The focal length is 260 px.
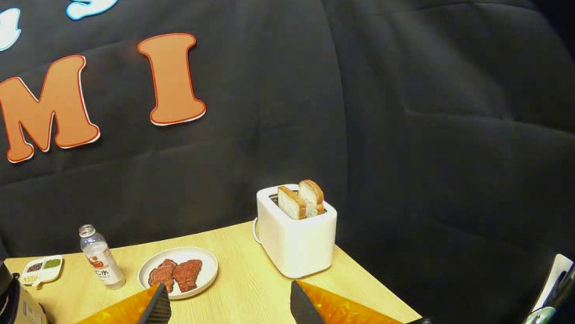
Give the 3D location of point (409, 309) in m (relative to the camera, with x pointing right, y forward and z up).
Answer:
(0.253, 0.354, -0.296)

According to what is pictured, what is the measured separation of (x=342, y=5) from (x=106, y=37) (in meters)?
0.767

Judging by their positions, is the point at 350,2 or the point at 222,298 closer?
the point at 222,298

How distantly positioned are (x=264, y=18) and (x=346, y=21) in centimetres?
27.9

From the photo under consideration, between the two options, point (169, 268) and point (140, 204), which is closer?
point (169, 268)

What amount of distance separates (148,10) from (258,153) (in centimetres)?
62.2

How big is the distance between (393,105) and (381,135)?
113 mm

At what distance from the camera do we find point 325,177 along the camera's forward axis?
2.996 ft

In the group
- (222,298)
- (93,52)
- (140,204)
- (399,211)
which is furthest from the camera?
(399,211)

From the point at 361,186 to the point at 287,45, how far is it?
580 mm

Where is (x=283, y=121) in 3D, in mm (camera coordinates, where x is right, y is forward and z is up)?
(-8, 794, 147)

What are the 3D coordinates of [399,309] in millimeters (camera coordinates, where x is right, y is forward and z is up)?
(234, 360, -296)

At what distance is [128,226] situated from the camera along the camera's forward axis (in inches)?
25.69

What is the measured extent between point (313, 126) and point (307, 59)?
0.853 feet

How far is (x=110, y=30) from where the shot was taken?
494 millimetres

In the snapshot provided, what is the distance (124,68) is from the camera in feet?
1.798

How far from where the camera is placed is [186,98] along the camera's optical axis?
651 mm

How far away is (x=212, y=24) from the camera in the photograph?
62.7 cm

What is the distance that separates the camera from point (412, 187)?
0.684 m

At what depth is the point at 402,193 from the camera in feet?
2.342

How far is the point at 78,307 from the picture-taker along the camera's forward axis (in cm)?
33.5

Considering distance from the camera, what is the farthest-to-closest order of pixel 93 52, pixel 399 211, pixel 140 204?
1. pixel 399 211
2. pixel 140 204
3. pixel 93 52
